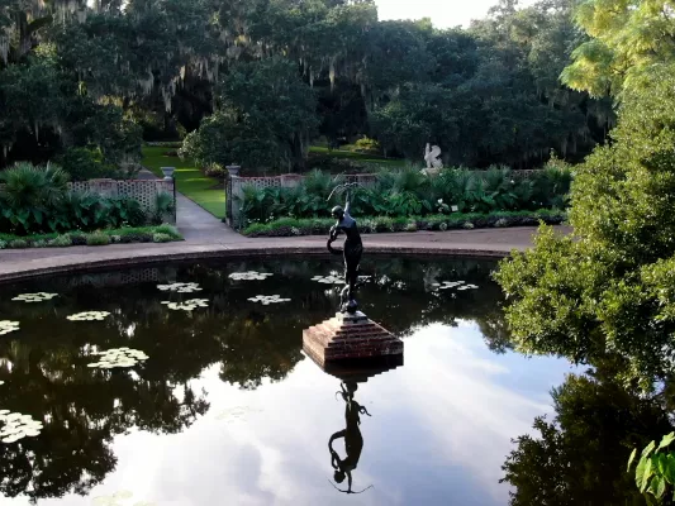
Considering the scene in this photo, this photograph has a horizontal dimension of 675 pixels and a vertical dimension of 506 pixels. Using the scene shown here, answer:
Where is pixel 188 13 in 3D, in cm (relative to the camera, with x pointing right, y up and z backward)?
(-544, 873, -2916)

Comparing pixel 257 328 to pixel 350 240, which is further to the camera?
pixel 257 328

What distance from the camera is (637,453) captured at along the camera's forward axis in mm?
7338

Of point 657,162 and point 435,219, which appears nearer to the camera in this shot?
point 657,162

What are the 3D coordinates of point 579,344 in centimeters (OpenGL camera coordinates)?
(227, -86, -765)

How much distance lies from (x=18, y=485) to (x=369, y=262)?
1145cm

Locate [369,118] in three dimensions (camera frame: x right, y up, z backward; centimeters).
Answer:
(147, 629, -3767)

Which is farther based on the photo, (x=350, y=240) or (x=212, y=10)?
(x=212, y=10)

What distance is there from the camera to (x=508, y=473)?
7031 millimetres

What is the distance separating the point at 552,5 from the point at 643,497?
49.9 m

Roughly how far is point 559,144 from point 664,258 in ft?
111

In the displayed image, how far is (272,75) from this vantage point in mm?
33085

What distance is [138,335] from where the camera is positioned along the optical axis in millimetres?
11348

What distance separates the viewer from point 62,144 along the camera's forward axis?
26302mm

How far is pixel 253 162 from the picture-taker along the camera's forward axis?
108 feet

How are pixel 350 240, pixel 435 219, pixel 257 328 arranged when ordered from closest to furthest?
1. pixel 350 240
2. pixel 257 328
3. pixel 435 219

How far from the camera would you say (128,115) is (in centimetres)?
3521

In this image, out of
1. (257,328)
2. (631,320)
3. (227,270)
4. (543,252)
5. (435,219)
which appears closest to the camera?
(631,320)

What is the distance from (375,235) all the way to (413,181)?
285 centimetres

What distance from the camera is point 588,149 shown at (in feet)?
137

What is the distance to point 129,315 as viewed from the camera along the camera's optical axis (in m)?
12.6

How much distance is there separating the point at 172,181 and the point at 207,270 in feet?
19.6

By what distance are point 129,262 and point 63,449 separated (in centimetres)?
982
